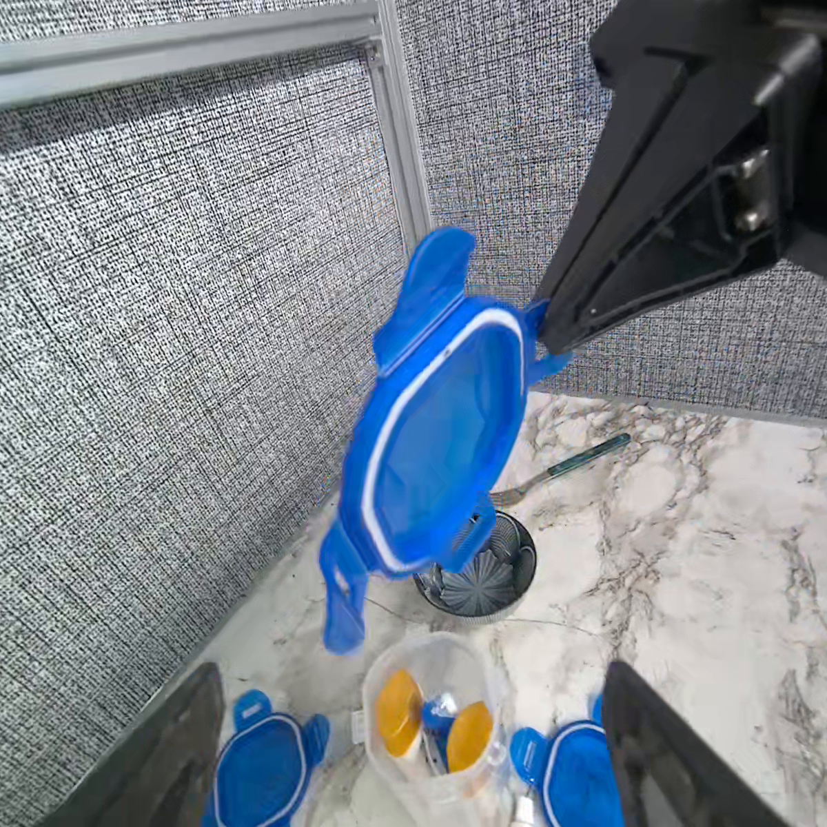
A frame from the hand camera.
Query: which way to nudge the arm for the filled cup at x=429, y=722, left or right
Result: Right
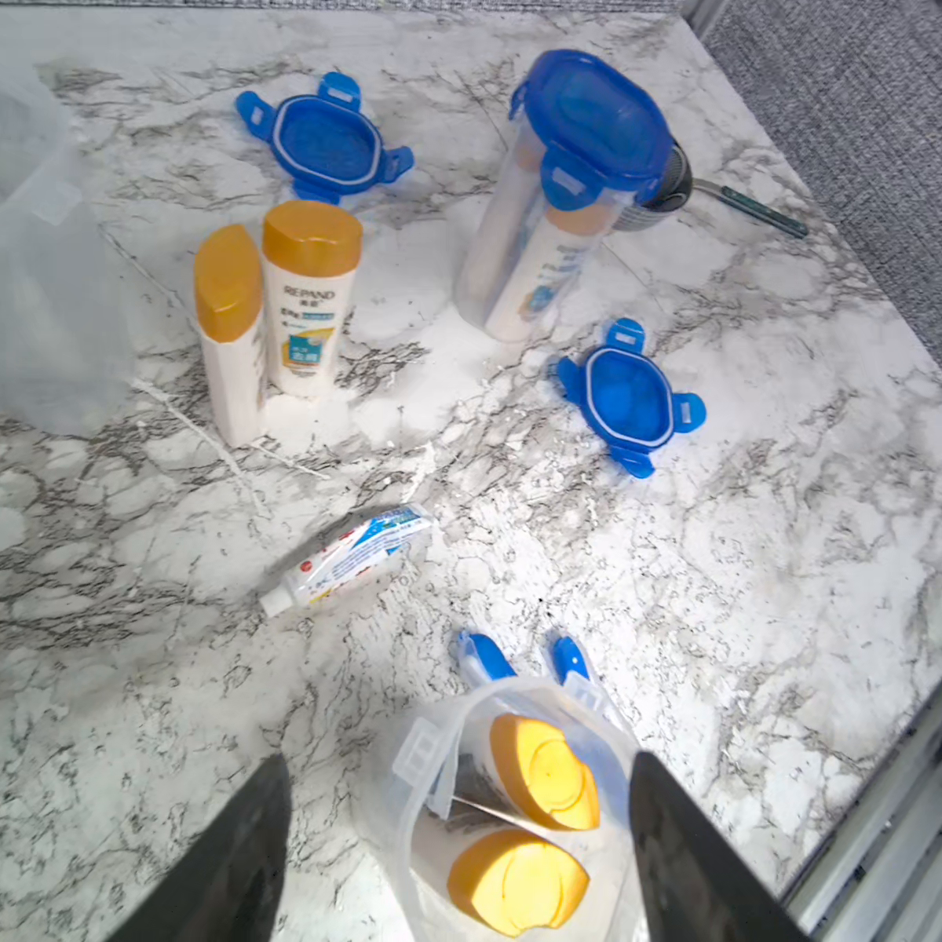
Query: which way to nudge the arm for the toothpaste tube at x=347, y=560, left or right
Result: Left
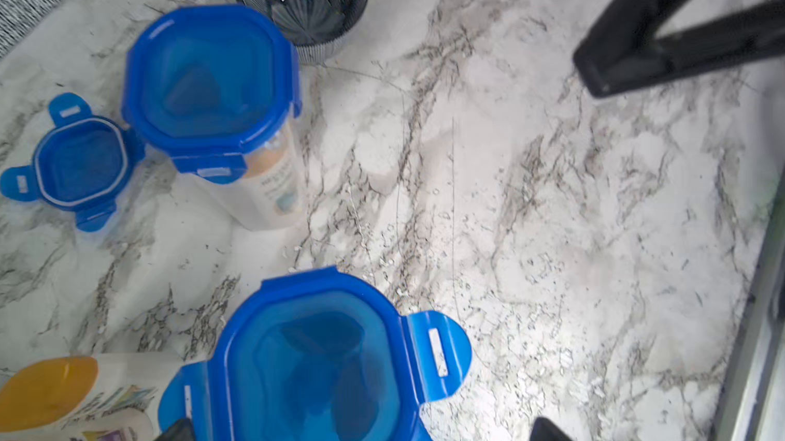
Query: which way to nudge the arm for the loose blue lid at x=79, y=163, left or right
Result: Left
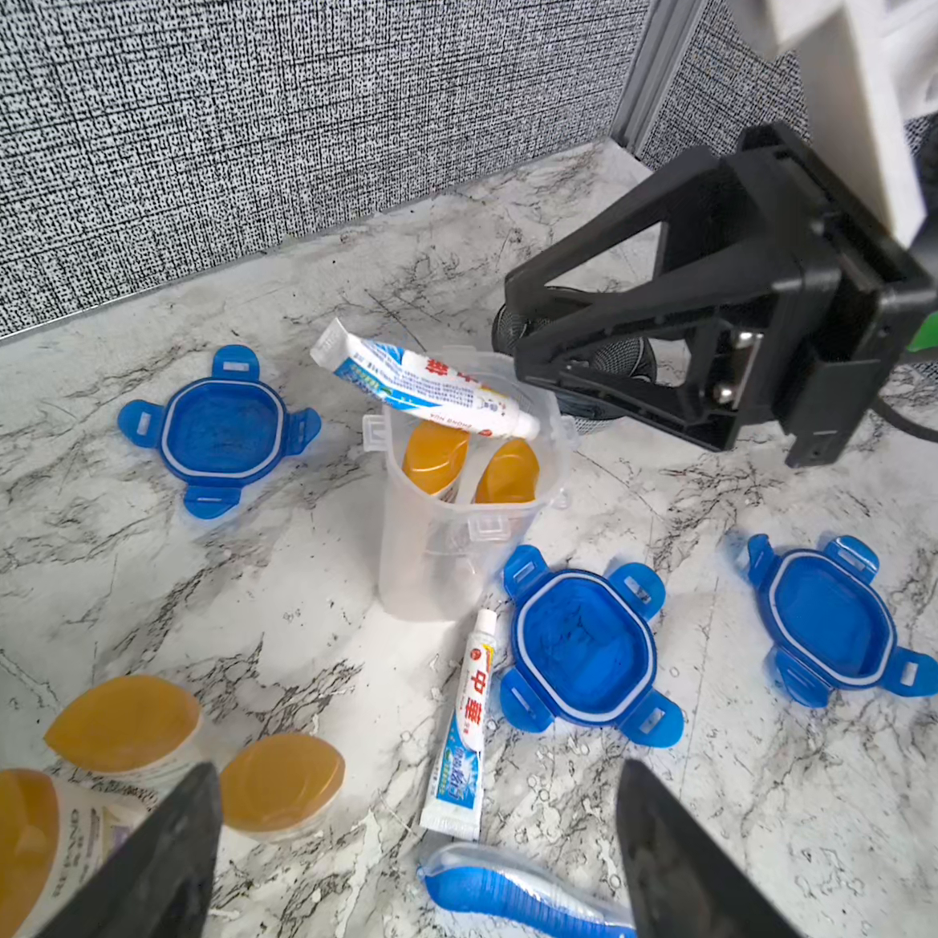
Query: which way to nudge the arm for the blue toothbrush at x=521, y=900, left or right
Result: Right
